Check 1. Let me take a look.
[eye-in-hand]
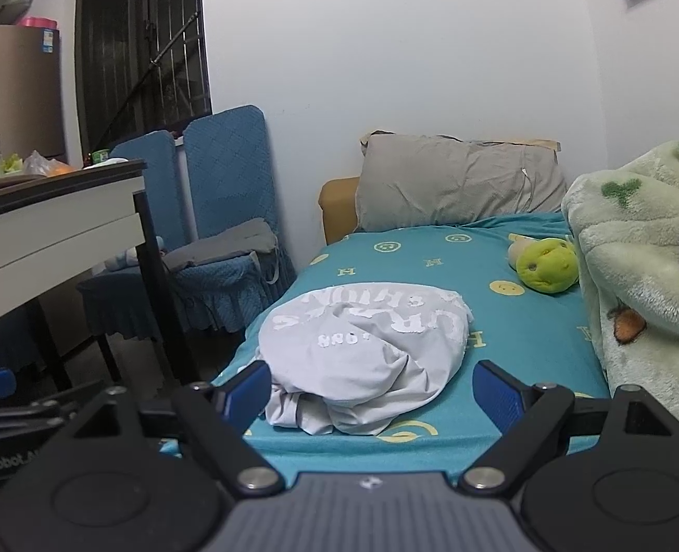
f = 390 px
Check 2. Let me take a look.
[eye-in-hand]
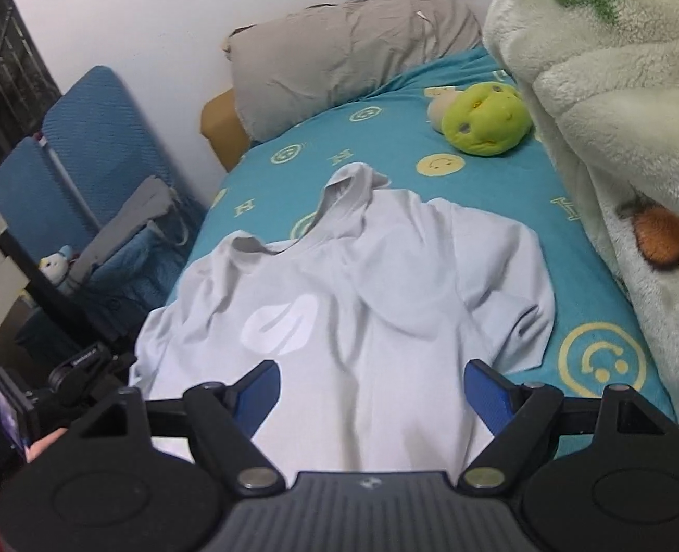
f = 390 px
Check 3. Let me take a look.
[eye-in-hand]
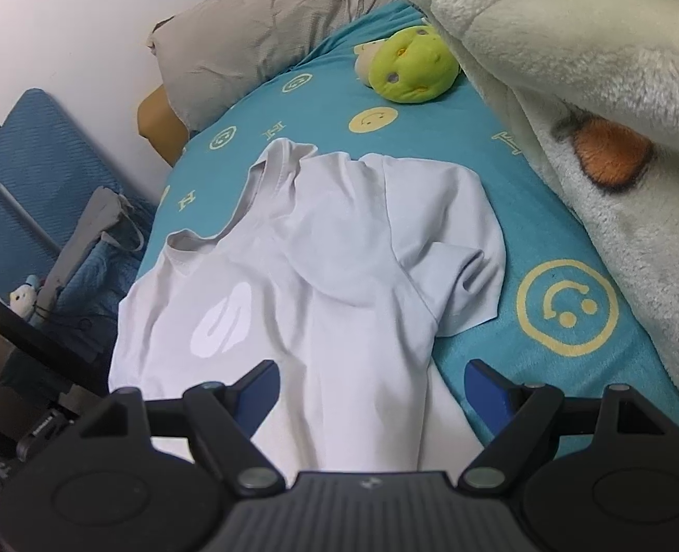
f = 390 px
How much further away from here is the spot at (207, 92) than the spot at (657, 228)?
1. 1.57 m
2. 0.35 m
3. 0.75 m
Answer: 3. 0.75 m
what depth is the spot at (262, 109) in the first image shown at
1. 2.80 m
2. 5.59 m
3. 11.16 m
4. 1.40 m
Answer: 4. 1.40 m
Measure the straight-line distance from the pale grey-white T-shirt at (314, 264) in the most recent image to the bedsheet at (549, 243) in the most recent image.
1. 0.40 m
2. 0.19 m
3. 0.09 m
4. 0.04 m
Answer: 2. 0.19 m
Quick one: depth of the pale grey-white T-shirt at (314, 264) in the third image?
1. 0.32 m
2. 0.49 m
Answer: 1. 0.32 m
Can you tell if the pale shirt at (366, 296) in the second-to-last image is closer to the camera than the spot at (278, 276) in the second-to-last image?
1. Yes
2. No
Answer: 1. Yes
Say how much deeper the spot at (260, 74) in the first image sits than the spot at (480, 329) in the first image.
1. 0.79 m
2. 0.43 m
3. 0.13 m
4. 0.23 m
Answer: 1. 0.79 m
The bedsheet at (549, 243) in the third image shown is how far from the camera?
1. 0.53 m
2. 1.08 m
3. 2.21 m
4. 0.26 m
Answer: 4. 0.26 m
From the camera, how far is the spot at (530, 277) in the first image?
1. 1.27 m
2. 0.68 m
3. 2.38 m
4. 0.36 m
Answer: 2. 0.68 m
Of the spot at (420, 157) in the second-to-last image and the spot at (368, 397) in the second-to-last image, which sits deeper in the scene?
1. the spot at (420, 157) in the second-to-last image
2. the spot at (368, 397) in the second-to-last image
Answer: 1. the spot at (420, 157) in the second-to-last image
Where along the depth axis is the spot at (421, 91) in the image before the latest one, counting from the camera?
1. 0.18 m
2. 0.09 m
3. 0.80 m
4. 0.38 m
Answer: 3. 0.80 m
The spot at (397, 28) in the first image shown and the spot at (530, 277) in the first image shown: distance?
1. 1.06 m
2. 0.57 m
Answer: 1. 1.06 m
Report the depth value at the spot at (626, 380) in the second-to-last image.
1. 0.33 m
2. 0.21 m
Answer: 2. 0.21 m
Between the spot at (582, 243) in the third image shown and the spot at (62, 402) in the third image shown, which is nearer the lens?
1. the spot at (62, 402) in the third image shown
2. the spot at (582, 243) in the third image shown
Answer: 2. the spot at (582, 243) in the third image shown
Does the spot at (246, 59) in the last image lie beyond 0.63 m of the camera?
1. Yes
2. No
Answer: 1. Yes
